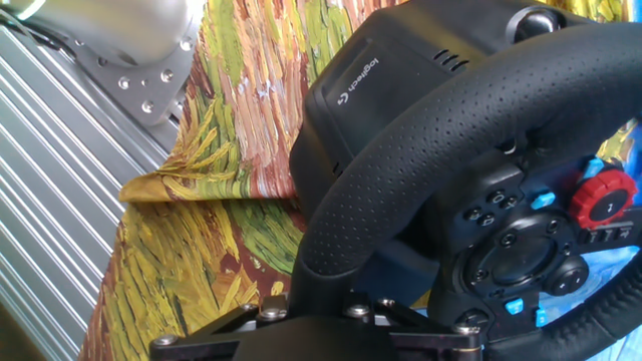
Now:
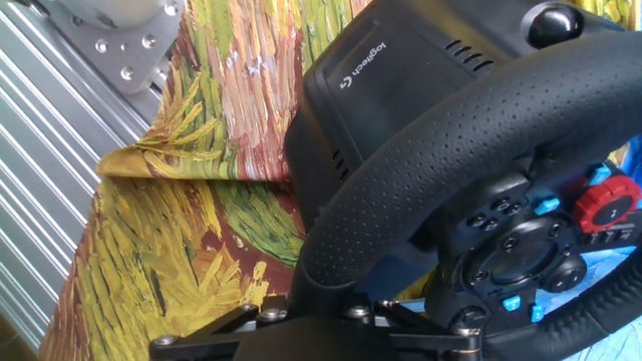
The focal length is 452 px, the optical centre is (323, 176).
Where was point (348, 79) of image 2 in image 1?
[345, 95]
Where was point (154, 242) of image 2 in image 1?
[176, 267]
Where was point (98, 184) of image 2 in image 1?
[123, 213]
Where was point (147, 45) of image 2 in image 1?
[166, 79]
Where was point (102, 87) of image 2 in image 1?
[126, 121]
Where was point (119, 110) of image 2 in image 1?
[142, 142]
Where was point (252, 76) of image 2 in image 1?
[262, 100]
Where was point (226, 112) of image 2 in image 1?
[239, 135]
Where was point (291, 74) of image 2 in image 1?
[298, 95]
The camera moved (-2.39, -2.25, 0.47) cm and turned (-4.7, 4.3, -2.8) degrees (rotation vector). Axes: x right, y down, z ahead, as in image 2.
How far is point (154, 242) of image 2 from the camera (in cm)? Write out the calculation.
Same point in image 1: (176, 267)
Lens distortion: small
Without the rotation = (176, 267) rotated by (4.7, -4.3, 2.8) degrees = (136, 223)
Shift in y = 223 − 242 = -19 px
Pixels from centre = 223 − 176 = 47 px
Depth = (focal length × move down − pixels from centre × move ahead) / shift = (452 × (-2.25) − 47 × 0.47) / (-19) = (-1017 − 22.09) / (-19) = -1039.09 / (-19) = 54.7 cm
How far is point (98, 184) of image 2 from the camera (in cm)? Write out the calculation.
Same point in image 1: (123, 213)
Lens distortion: small
Without the rotation = (123, 213) rotated by (4.7, -4.3, 2.8) degrees = (81, 166)
Shift in y = 166 − 184 = -18 px
Pixels from centre = 166 − 176 = -10 px
Depth = (focal length × move down − pixels from centre × move ahead) / shift = (452 × (-2.25) − (-10) × 0.47) / (-18) = (-1017 − (-4.7)) / (-18) = -1012.3 / (-18) = 56.2 cm
